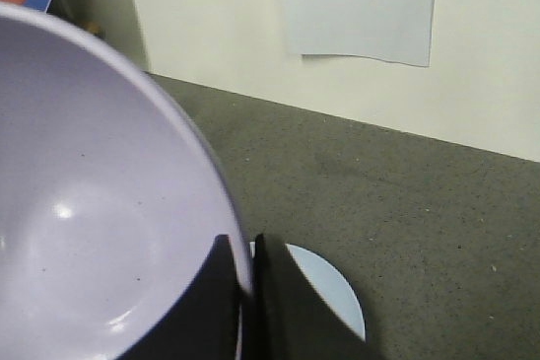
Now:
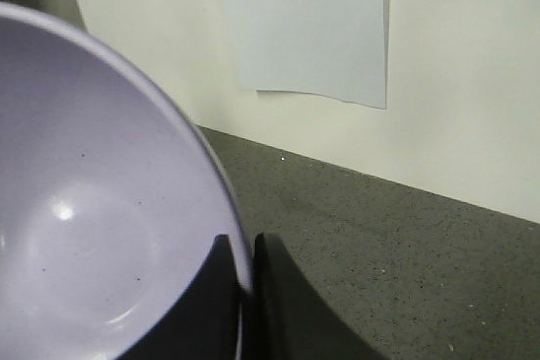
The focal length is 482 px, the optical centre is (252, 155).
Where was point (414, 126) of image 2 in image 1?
[454, 82]
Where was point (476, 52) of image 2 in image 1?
[516, 8]
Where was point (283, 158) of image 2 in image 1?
[324, 121]
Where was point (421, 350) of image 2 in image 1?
[468, 271]
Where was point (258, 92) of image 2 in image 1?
[304, 56]
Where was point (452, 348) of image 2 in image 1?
[496, 268]
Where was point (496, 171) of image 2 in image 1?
[530, 120]
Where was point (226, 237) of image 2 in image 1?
on the gripper
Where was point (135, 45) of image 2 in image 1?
[183, 19]
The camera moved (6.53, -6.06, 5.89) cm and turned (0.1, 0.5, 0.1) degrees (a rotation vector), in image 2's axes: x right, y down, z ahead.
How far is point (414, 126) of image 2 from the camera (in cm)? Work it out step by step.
In image 1: (454, 82)
Lens distortion: small
Without the rotation = (454, 82) rotated by (-0.1, -0.5, -0.1) degrees = (449, 83)
Shift in y = 83 - 126 = -43 px
Pixels from centre = 83 - 155 = -72 px
Depth = (focal length · move down - pixels from centre · move ahead) / shift = (482 · (-6.06) - (-72) · 5.89) / (-43) = (-2920.92 - (-424.08)) / (-43) = -2496.84 / (-43) = 58.1 cm
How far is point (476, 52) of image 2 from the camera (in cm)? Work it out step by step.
In image 1: (516, 8)
Lens distortion: small
Without the rotation = (516, 8) rotated by (-0.1, -0.5, -0.1) degrees = (510, 9)
Shift in y = 9 - 52 = -43 px
Pixels from centre = 9 - 155 = -146 px
Depth = (focal length · move down - pixels from centre · move ahead) / shift = (482 · (-6.06) - (-146) · 5.89) / (-43) = (-2920.92 - (-859.94)) / (-43) = -2060.98 / (-43) = 47.9 cm
